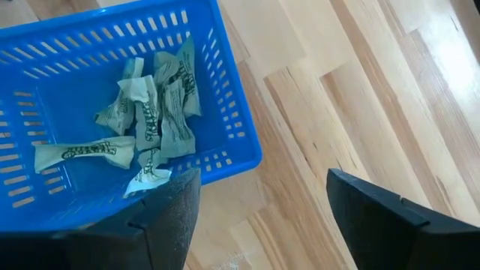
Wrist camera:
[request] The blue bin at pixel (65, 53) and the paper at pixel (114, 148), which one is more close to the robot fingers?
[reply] The paper.
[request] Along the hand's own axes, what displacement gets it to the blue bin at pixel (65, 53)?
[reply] 0.126 m to the left; 0.051 m up; 0.069 m forward.
